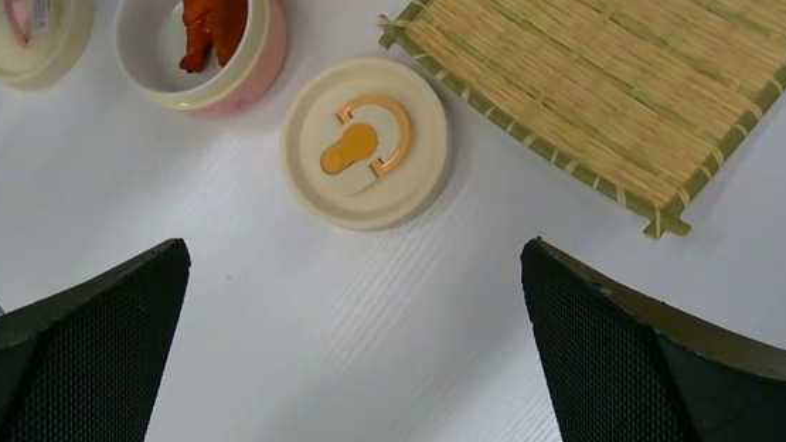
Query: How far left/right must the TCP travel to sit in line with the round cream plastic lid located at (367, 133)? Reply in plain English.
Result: I'd say 0.6 centimeters to the right.
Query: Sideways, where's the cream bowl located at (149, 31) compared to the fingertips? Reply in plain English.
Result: It's 15.4 centimeters to the left.
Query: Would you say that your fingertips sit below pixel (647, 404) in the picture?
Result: No.
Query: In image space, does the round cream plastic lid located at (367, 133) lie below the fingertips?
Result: No.
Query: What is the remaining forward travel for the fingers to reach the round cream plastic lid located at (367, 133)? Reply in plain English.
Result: Roughly 17.4 centimeters.
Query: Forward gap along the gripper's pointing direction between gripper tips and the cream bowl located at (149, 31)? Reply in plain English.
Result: Around 26.2 centimeters to go.
